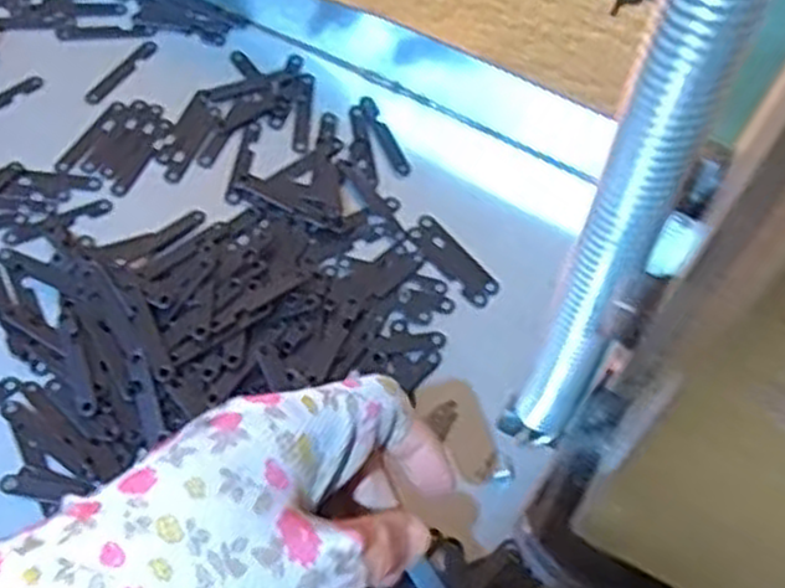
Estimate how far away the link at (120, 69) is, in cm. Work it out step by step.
Edge pixels: (87, 103), (154, 42)
True span: about 4.7 cm
Span in pixels = sqrt((154 - 87)^2 + (103 - 42)^2) = 91 px
Focal length: about 930 px
Distance = focal length * true span / span in pixels = 930 * 4.7 / 91 = 48.0 cm
